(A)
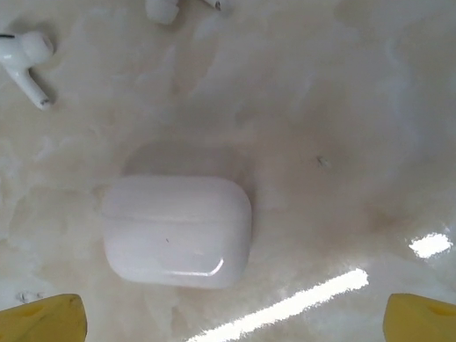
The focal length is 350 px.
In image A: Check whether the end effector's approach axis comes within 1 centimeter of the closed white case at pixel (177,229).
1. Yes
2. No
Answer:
2
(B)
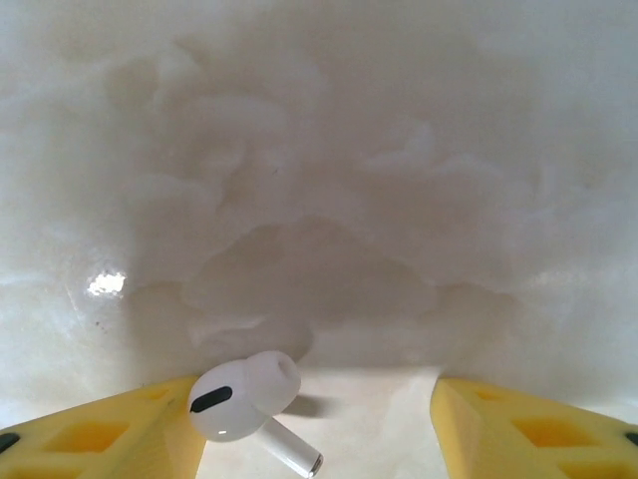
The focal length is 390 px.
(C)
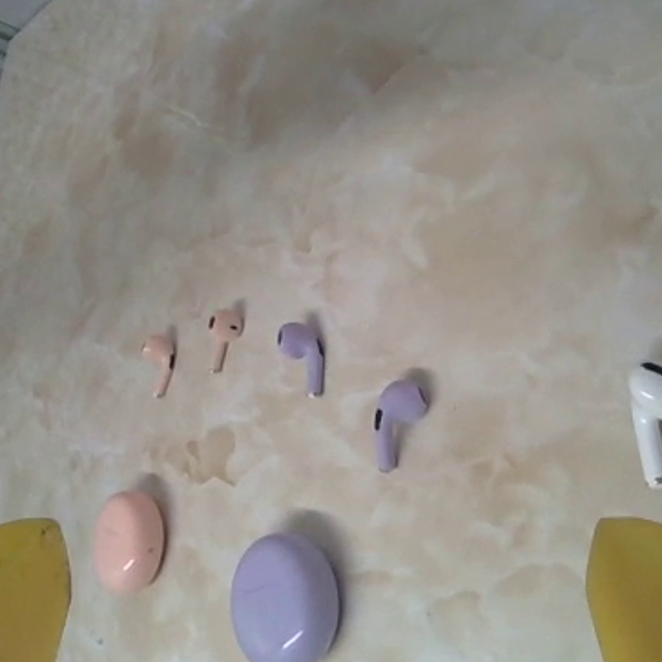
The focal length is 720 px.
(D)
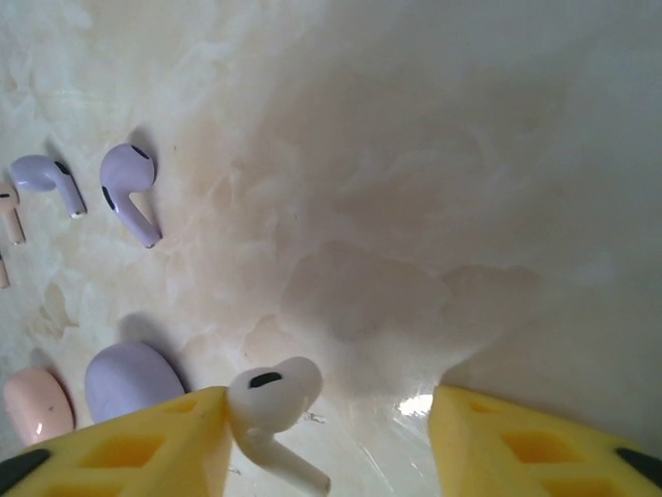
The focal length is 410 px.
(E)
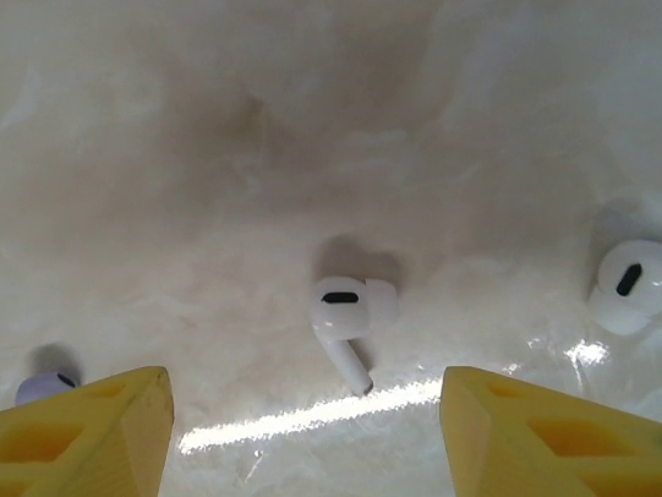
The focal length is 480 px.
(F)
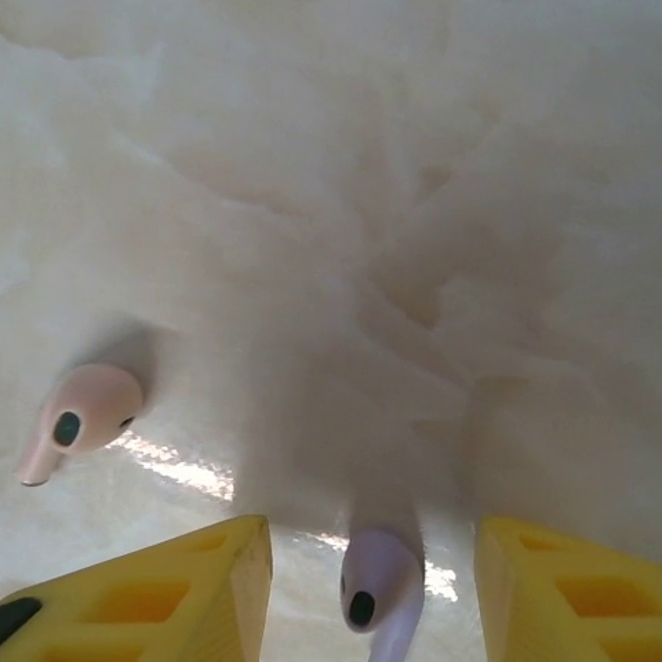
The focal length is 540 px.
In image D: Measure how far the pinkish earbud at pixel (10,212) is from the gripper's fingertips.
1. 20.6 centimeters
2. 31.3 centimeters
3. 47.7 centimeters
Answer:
1
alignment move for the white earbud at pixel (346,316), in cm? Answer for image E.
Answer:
right by 1.0 centimeters, up by 0.1 centimeters
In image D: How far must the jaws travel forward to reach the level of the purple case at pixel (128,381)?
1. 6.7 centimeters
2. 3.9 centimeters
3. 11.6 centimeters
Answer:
2
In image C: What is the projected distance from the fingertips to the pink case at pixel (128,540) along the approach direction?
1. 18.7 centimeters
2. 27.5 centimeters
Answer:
1
